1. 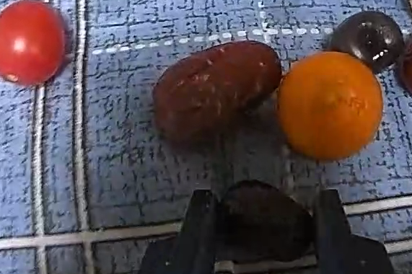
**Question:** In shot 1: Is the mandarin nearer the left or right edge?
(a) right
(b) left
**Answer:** a

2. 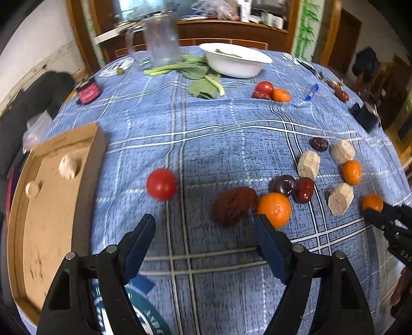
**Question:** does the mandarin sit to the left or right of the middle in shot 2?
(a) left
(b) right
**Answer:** b

